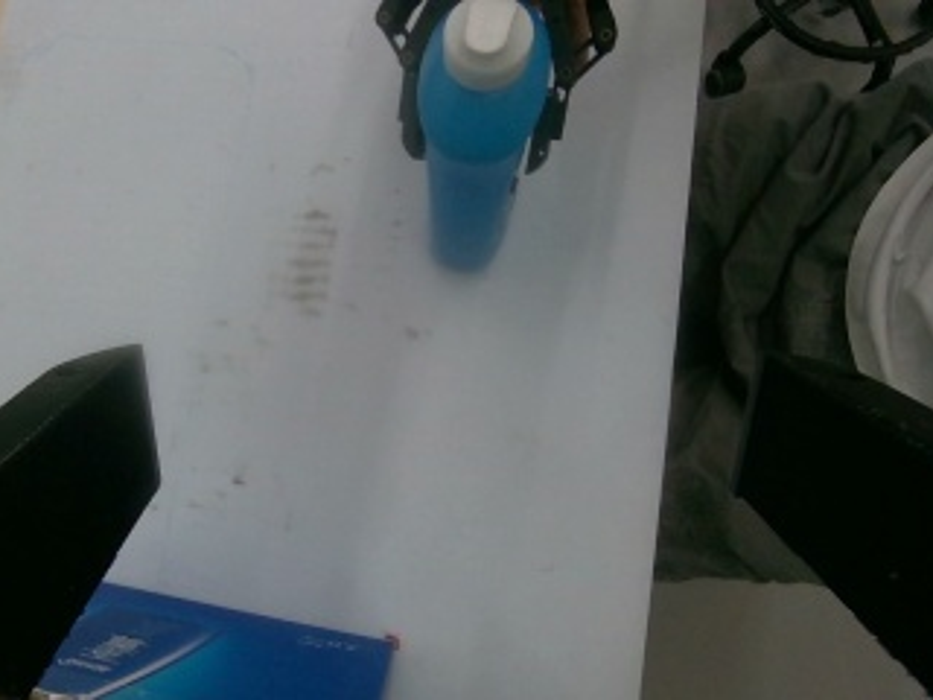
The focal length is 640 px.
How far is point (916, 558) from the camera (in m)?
0.067
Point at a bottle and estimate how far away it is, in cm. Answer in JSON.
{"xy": [485, 80], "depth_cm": 23.3}
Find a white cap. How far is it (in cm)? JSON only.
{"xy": [488, 33], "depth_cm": 22.0}
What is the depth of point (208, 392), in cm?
41.4
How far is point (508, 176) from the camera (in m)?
0.286
